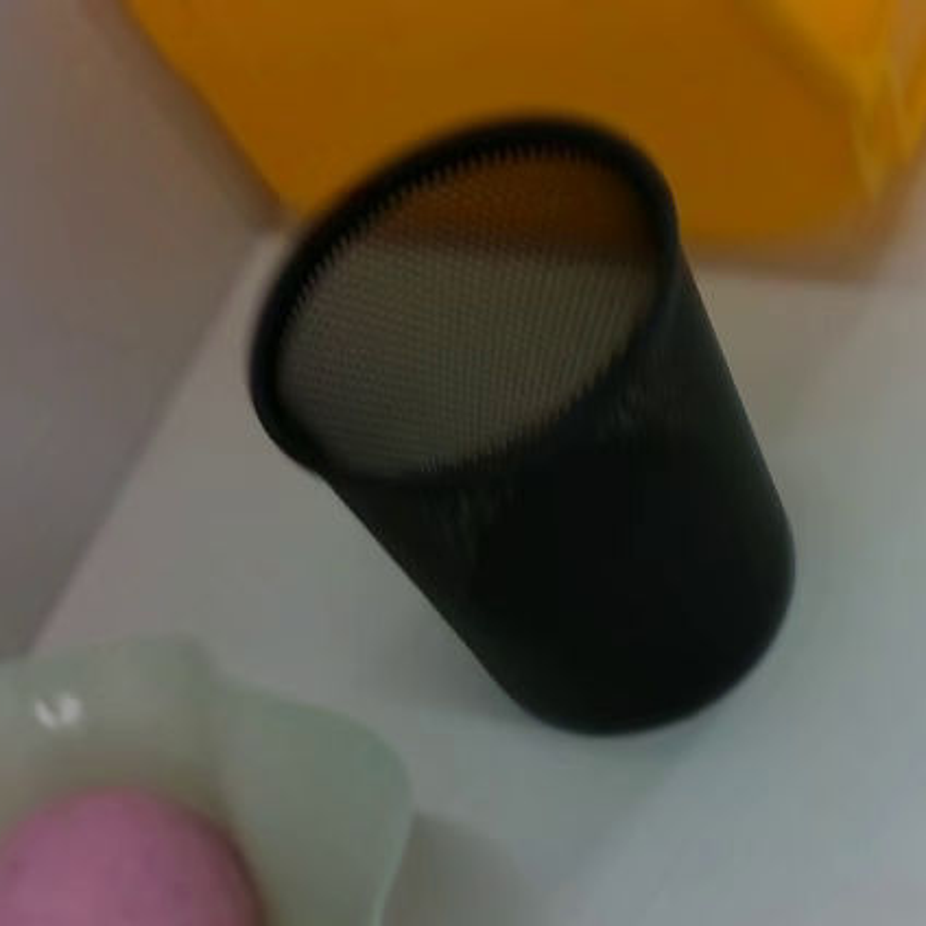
**Question:** Determine the physical width of the pen holder.
(A) 0.036 m
(B) 0.074 m
**Answer:** B

**Question:** Which of the yellow bin and the plate is at the greater distance from the camera?
(A) the yellow bin
(B) the plate
**Answer:** A

**Question:** How much distance lies between the pen holder at (536, 483) and the yellow bin at (582, 88), point to point?
(A) 0.246 m
(B) 0.138 m
(C) 0.437 m
(D) 0.078 m
**Answer:** B

**Question:** What's your best estimate of how long the pen holder is?
(A) 0.470 m
(B) 0.127 m
(C) 0.244 m
**Answer:** B

